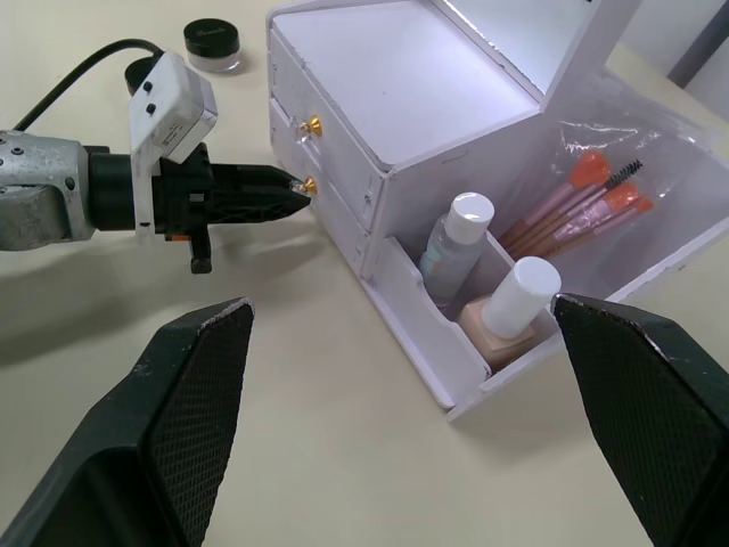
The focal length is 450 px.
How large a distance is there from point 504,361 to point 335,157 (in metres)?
0.159

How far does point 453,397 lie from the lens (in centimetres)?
27.6

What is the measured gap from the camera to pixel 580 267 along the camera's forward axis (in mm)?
325

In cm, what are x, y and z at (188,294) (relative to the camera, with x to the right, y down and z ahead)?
(-12.3, 1.6, 30.7)

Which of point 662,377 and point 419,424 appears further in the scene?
point 419,424

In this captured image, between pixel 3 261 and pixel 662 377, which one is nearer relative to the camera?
pixel 662 377

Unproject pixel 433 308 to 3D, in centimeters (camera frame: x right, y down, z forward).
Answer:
(4.0, 2.2, 26.6)

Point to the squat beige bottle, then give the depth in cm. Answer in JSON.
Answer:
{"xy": [509, 311], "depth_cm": 22.8}

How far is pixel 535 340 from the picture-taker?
24.9 centimetres

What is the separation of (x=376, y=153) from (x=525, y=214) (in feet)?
0.453

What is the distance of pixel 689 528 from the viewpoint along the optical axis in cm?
6.2

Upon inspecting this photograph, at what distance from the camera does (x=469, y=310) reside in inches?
10.18

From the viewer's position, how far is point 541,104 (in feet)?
0.877

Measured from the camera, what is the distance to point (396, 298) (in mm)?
297

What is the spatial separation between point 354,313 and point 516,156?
6.06 inches

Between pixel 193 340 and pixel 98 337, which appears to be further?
pixel 98 337

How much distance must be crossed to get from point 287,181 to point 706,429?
0.922ft

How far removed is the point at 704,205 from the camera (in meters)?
0.264

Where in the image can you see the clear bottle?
(455, 244)
